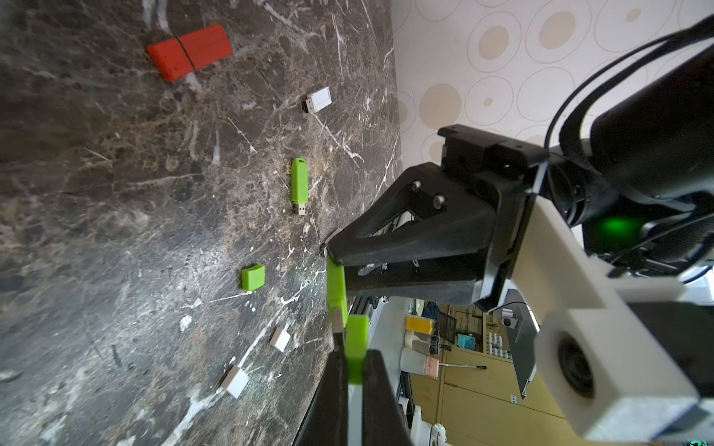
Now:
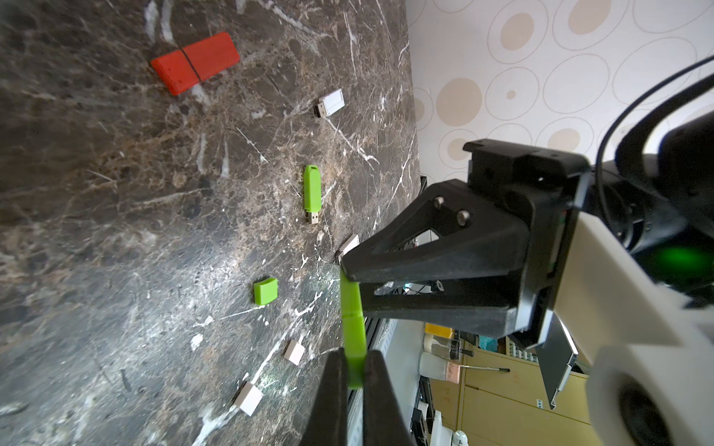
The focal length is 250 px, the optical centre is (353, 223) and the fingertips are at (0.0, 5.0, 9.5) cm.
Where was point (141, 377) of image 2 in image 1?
[131, 354]
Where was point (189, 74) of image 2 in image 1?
[183, 63]
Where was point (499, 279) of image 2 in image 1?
[469, 257]
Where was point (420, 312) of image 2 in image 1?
[400, 289]
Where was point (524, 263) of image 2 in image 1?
[490, 242]
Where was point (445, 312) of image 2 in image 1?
[422, 288]
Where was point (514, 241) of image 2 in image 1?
[483, 223]
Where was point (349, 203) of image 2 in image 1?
[335, 198]
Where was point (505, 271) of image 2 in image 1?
[475, 249]
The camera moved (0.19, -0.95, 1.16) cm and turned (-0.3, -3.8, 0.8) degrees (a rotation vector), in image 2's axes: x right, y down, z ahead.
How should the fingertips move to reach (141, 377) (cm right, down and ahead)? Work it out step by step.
In image 1: (131, 354)
Lens distortion: small
With the camera's turn undone = (131, 354) rotated by (0.3, 3.8, -0.8) degrees = (161, 348)
Parallax in y = 348 - 377 = -29 px
Pixels from centre = 348 - 223 = 125 px
Depth = (focal length * move down - pixels from centre * move ahead) / parallax = (250 * (-0.95) - 125 * 1.16) / (-29) = (-237.5 - 145) / (-29) = -382.5 / (-29) = 13.2 cm
Right of the camera: about -11.2 cm
Down from the camera: about 7.6 cm
Offset = (right, down, depth) - fingertips = (-11.2, 7.6, 13.2) - (0.0, 5.0, 9.5) = (-11.2, 2.6, 3.7) cm
If I closed now, would that point be between the fingertips? no
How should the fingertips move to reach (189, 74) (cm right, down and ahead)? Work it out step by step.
In image 1: (183, 63)
Lens distortion: small
With the camera's turn undone = (183, 63) rotated by (0.3, 3.8, -0.8) degrees = (204, 70)
Parallax in x = 204 - 189 = 15 px
Pixels from centre = 204 - 353 = -149 px
Depth = (focal length * move right - pixels from centre * move ahead) / parallax = (250 * 0.19 - (-149) * 1.16) / 15 = (47.5 - (-172.84)) / 15 = 220.34 / 15 = 14.7 cm
Right of the camera: about -9.7 cm
Down from the camera: about -8.2 cm
Offset = (right, down, depth) - fingertips = (-9.7, -8.2, 14.7) - (0.0, 5.0, 9.5) = (-9.7, -13.2, 5.2) cm
If I closed now, would that point be between the fingertips? no
